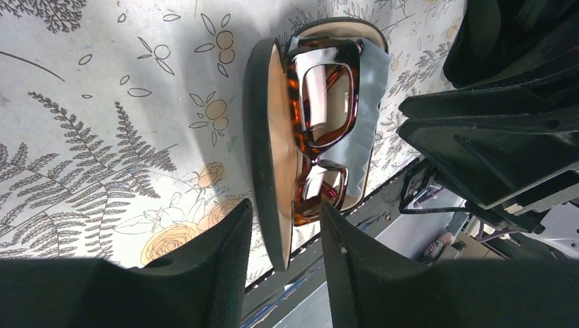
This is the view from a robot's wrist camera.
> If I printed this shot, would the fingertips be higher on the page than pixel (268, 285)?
Yes.
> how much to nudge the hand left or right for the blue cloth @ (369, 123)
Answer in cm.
right 5.3
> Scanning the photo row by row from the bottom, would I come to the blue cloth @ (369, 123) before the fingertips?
No.
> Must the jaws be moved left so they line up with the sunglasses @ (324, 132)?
No.
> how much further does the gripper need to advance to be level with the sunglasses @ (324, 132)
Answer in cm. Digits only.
4.9
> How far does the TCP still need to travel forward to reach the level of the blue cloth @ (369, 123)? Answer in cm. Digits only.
6.3
